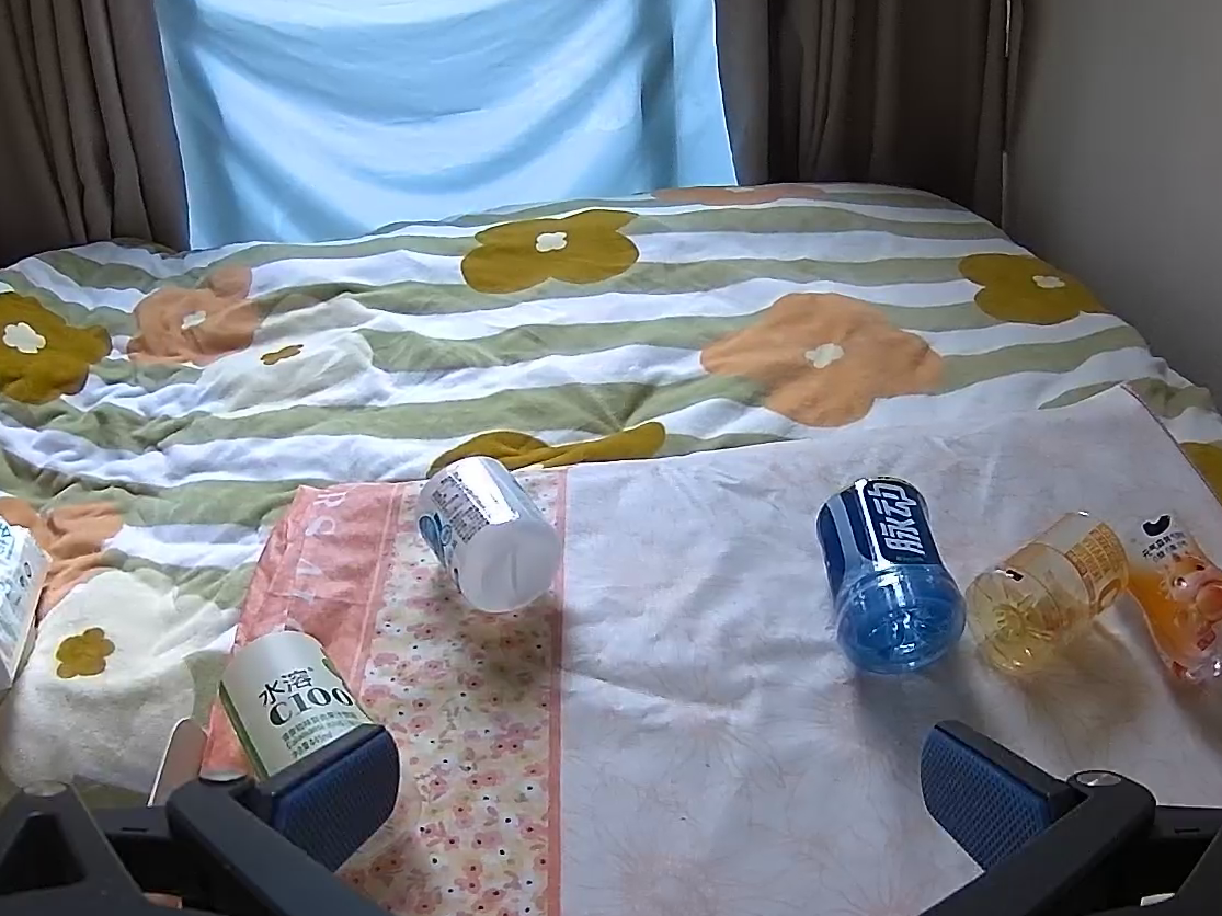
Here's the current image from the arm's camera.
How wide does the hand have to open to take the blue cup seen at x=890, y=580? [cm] 5.8 centimeters
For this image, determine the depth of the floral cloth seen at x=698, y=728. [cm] 39.4 centimeters
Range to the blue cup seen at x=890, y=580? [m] 0.380 meters
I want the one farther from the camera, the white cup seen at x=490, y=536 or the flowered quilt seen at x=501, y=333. The flowered quilt
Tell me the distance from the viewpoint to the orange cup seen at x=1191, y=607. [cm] 36.4 centimeters
